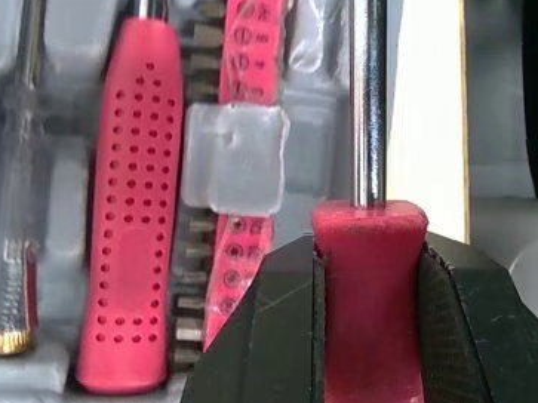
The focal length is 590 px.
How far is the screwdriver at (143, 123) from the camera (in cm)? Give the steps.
True size ≈ 2.1 cm
Edges: (100, 121), (181, 126)
Apparent size = √((181 - 100)² + (126 - 121)²) = 81 px
Distance = focal length · true size / apparent size = 590 · 2.1 / 81 = 15.3 cm
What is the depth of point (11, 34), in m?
0.148
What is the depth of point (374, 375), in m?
0.090
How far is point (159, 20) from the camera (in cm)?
16.0
